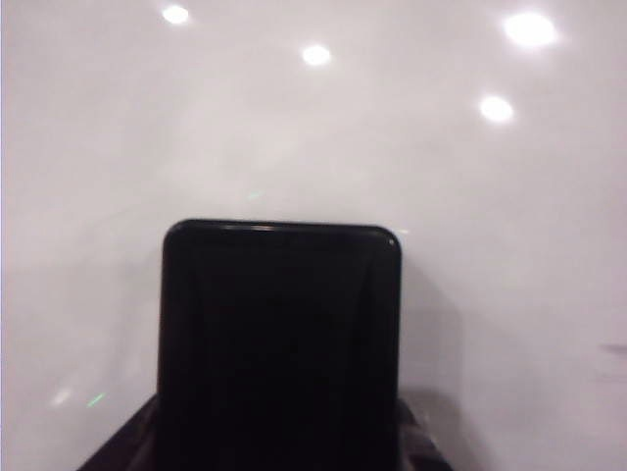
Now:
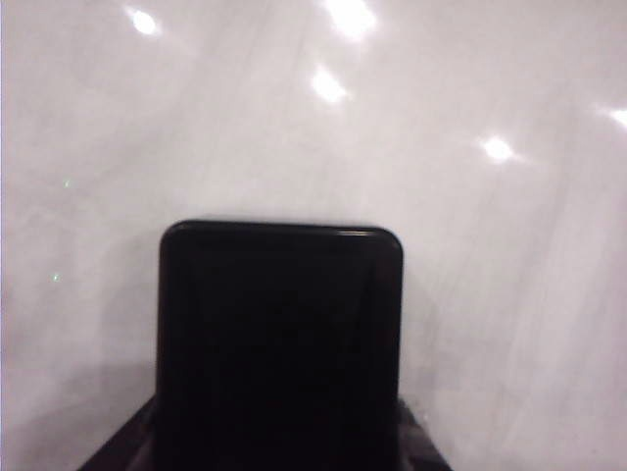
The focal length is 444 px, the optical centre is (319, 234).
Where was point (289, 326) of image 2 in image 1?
moved
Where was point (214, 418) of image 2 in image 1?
moved
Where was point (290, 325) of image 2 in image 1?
moved
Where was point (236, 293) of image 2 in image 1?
moved
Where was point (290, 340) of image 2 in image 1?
moved
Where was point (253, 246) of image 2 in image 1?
moved
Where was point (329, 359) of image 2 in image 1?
moved
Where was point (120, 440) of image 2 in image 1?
on the gripper
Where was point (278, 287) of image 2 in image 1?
moved
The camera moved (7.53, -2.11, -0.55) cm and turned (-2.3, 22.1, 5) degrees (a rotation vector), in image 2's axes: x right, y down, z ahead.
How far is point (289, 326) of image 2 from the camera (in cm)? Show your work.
Match in image 1: it moved, so can't triangulate
Estimated depth ≈ 10.0 cm
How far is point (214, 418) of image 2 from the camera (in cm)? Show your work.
Match in image 1: it moved, so can't triangulate
Estimated depth ≈ 9.8 cm
